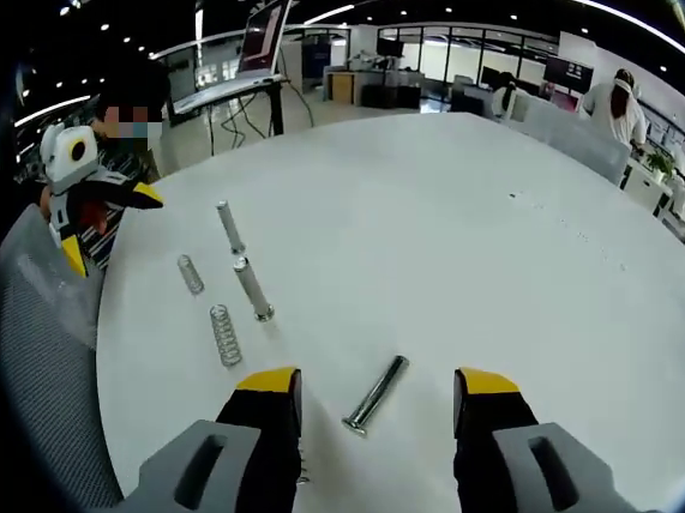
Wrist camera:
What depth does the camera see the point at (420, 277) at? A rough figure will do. Somewhere near 22 centimeters.
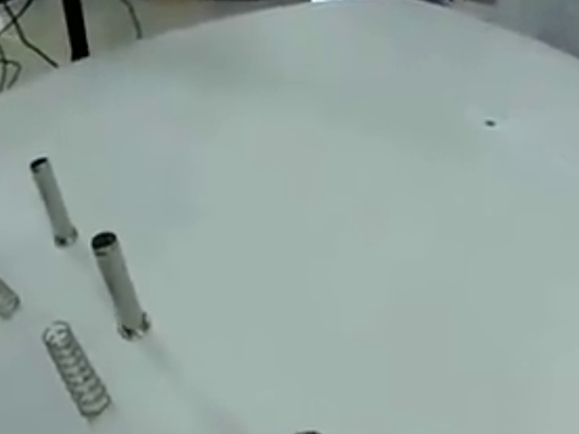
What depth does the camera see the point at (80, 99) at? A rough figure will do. Somewhere near 45 centimeters.
